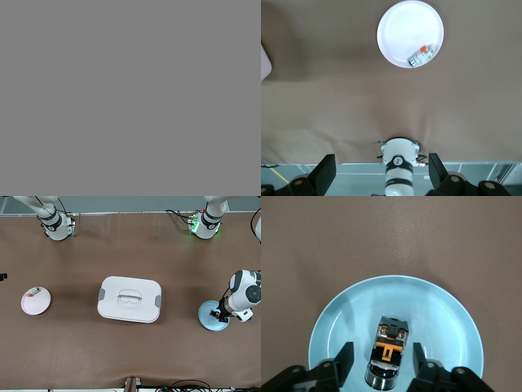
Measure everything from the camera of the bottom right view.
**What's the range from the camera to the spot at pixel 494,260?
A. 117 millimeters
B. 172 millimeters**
B. 172 millimeters

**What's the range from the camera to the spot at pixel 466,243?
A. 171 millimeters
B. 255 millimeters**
A. 171 millimeters

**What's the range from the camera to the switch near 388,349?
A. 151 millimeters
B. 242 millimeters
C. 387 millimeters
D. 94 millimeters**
A. 151 millimeters

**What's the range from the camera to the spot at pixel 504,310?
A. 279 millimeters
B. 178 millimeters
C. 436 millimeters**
B. 178 millimeters

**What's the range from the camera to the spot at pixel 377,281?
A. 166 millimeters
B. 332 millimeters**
A. 166 millimeters

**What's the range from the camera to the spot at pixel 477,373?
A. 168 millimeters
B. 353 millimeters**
A. 168 millimeters

